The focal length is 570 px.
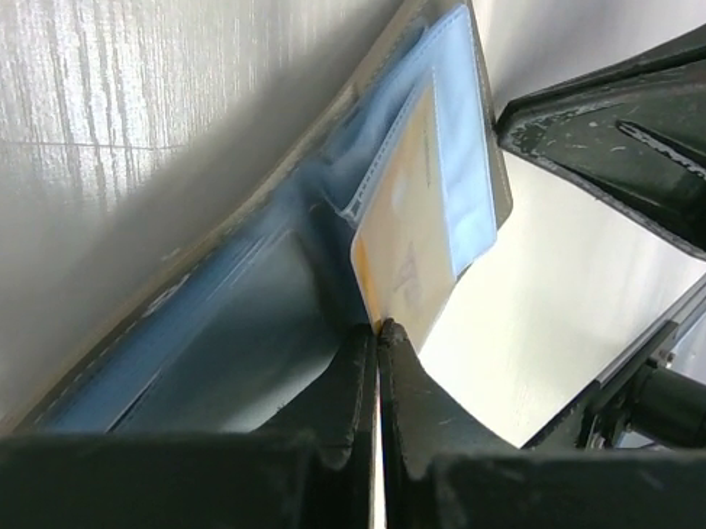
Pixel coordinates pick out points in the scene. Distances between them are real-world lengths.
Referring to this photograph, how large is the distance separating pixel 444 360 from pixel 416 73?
0.126 metres

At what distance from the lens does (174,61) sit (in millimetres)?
106

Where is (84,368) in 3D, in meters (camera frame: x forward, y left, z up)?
(0.106, 0.049, -0.019)

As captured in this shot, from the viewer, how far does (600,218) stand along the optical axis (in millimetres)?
302

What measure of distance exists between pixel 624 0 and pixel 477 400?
0.187m

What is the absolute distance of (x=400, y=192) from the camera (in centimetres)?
14.0

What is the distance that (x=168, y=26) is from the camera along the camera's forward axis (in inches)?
4.06

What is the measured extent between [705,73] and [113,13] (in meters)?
0.154

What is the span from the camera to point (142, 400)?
0.110m

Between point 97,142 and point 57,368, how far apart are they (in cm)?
4.3

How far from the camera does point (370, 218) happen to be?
130mm

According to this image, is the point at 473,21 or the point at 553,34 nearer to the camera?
the point at 473,21

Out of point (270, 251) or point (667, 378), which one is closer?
point (270, 251)

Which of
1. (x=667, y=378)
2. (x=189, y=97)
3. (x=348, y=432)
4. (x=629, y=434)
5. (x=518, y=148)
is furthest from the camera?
(x=629, y=434)

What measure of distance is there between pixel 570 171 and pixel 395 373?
115 millimetres

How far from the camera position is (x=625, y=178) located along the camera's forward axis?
7.28 inches

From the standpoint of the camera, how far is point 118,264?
112mm

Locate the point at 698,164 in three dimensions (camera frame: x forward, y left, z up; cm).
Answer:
(17.1, -10.8, 3.1)

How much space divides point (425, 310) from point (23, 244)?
0.363 feet

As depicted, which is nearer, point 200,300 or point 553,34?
point 200,300

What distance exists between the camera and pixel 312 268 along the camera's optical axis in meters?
0.133

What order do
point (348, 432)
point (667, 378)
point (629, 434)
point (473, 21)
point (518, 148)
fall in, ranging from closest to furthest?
point (348, 432) < point (473, 21) < point (518, 148) < point (667, 378) < point (629, 434)

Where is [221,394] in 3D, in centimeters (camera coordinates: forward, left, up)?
(12.5, 2.9, -2.8)
